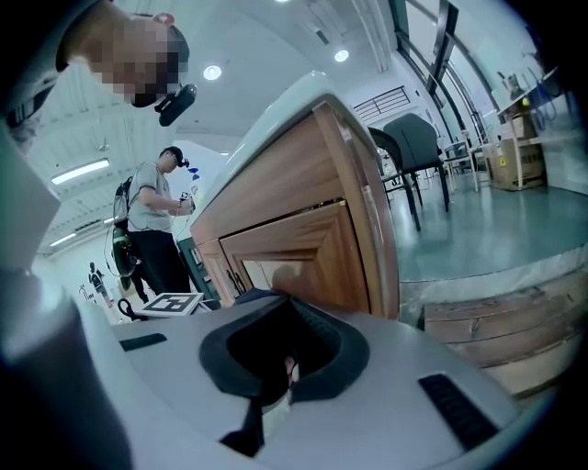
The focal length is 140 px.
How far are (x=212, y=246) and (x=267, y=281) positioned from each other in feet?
0.652

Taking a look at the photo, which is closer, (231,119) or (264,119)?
(264,119)

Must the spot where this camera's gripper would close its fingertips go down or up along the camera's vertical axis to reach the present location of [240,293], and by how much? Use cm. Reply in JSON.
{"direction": "down", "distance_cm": 9.8}

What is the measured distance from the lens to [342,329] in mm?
61

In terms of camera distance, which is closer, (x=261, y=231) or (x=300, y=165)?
(x=300, y=165)

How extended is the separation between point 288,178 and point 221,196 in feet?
0.465

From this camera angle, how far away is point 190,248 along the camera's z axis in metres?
0.999

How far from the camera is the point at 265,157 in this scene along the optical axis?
12.8 cm

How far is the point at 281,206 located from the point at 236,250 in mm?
147

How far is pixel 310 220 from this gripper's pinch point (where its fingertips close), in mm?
67

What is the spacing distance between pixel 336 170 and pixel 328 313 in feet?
0.318

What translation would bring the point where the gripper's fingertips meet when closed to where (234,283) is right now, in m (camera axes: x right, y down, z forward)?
(-0.127, 0.071, 0.194)

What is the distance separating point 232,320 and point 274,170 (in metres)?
0.126

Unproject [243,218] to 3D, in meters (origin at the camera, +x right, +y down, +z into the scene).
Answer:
(-0.067, -0.017, 0.188)

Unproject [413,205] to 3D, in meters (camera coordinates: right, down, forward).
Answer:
(0.809, -0.167, 0.738)

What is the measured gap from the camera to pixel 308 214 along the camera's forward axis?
0.118 m

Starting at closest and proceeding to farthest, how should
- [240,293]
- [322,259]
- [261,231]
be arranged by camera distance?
[322,259] < [261,231] < [240,293]

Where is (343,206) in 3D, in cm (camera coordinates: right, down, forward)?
(3.8, -1.8, 9.7)

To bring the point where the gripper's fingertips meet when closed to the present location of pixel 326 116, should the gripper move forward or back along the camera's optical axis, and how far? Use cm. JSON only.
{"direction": "back", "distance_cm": 2.5}

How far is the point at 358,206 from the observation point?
0.092 metres

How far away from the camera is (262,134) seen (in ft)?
0.366

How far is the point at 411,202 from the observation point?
0.750 meters

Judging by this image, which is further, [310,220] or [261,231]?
[261,231]

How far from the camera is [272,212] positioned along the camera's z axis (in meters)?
0.149

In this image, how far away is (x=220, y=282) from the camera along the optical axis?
0.427m

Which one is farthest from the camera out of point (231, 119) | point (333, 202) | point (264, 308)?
point (231, 119)

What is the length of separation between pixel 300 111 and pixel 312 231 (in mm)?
98
